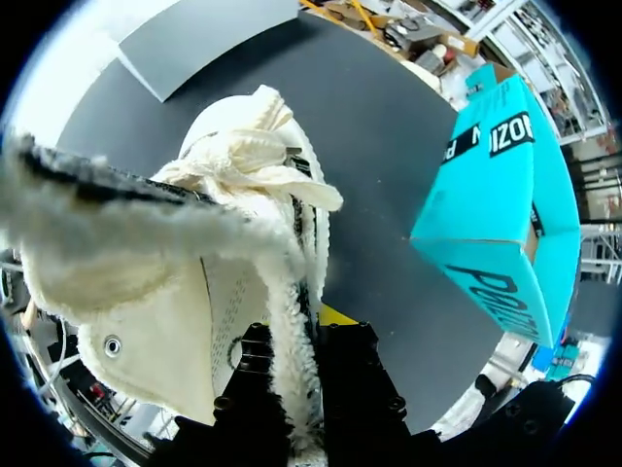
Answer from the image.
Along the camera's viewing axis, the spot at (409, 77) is 24.7 cm out.
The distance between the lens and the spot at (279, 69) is 22.3 cm.
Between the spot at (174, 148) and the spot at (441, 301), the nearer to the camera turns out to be the spot at (174, 148).
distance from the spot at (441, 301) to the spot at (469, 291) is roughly 5.0 cm
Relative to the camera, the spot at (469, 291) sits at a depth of 22.8 cm.
